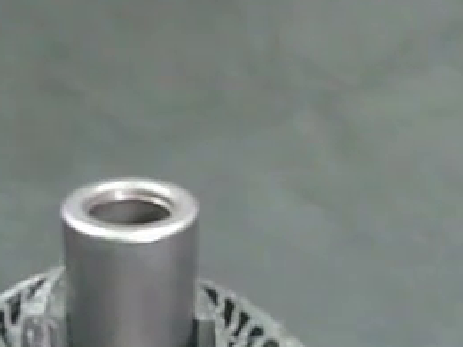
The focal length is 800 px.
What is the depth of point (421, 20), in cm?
26.0
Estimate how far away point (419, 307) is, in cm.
22.1
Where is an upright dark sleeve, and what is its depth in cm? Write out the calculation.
Pixel: (130, 262)
Opposite edges: (68, 314), (194, 314)
Apparent size = 194 - 68 = 126 px
True size ≈ 1.8 cm
Depth = focal length · true size / apparent size = 800 · 1.8 / 126 = 11.4 cm
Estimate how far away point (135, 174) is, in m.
0.25
